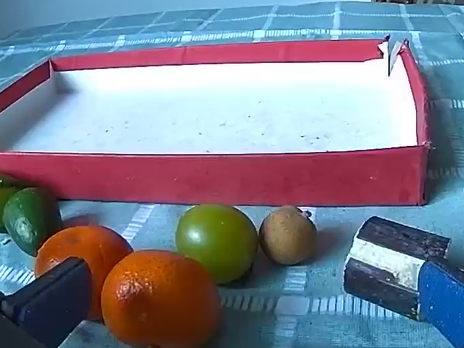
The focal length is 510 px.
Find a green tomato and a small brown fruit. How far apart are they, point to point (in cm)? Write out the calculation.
Green tomato: at (218, 238), depth: about 20.3 cm
Small brown fruit: at (289, 234), depth: about 21.3 cm
Offset in the image plane: about 2.9 cm
Depth offset = 21.3 - 20.3 = 1.0 cm
Total distance = sqrt(offset in the image plane^2 + depth offset^2) = sqrt(2.9^2 + 1.0^2) = 3.1 cm
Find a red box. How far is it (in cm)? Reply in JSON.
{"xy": [240, 125], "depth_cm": 35.8}
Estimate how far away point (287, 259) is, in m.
0.215
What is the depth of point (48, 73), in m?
0.444
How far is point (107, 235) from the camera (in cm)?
20.3
